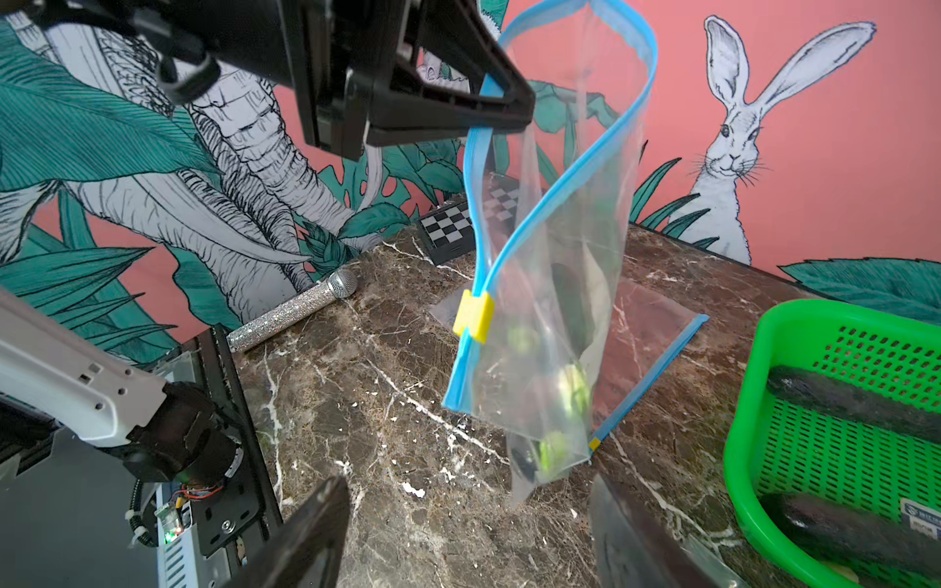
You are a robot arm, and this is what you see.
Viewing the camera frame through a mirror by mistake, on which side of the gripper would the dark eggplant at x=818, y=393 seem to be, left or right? left
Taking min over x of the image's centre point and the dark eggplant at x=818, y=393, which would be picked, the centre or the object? the centre
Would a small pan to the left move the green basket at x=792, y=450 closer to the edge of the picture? yes
